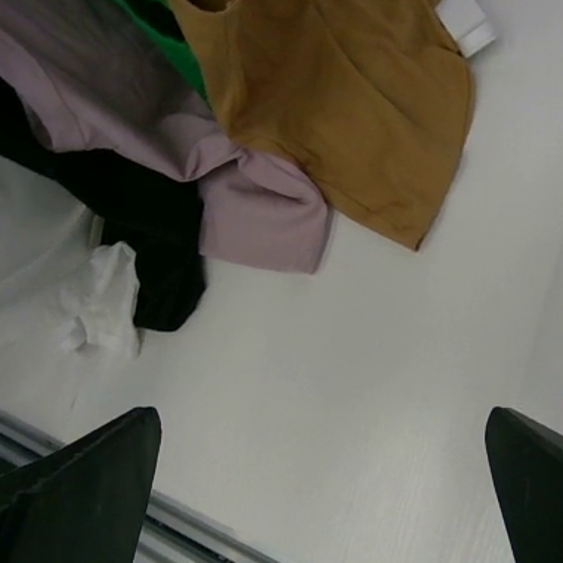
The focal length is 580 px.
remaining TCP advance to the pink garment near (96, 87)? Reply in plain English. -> Close to 351 millimetres.
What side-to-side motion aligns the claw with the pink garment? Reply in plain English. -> Just about 174 millimetres left.
